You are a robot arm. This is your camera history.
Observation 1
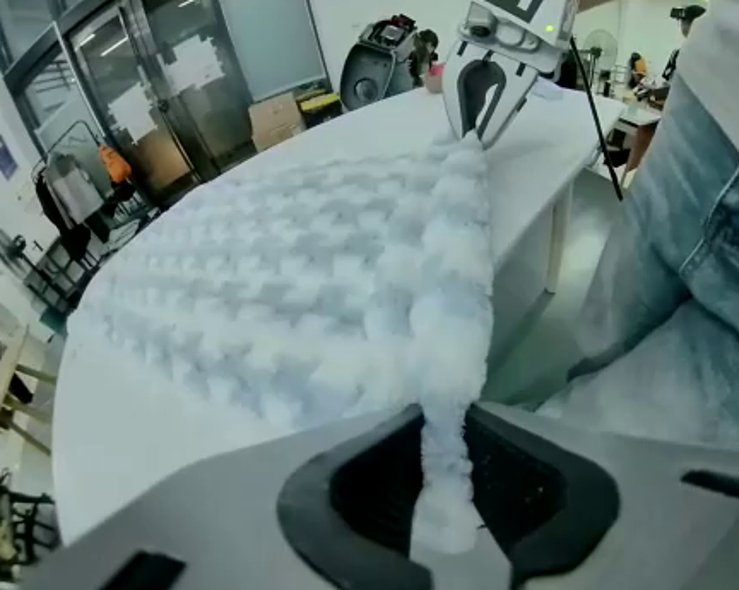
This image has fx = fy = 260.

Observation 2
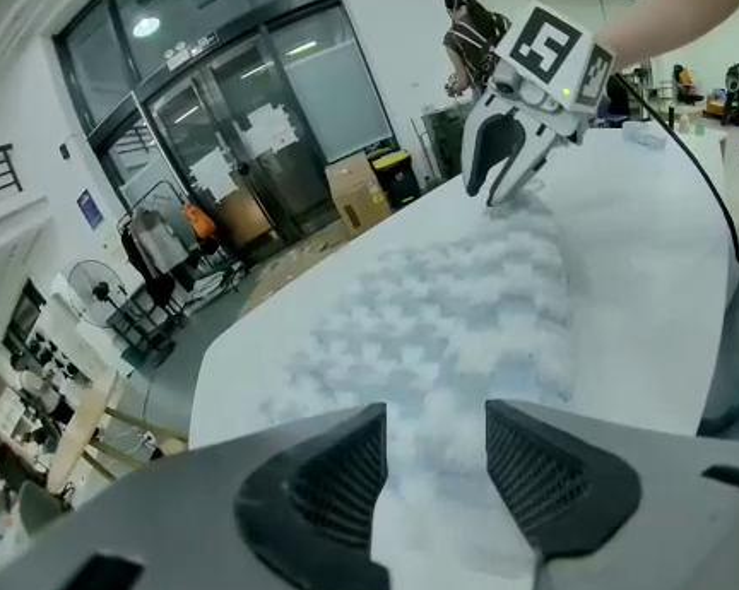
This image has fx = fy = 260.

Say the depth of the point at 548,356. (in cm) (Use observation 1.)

Approximately 73.9 centimetres.

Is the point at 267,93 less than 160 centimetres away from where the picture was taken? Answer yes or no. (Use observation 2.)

no

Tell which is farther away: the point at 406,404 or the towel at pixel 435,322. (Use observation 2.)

The towel at pixel 435,322 is further.

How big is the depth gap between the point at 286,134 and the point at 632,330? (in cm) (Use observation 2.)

Something like 266.6 centimetres.

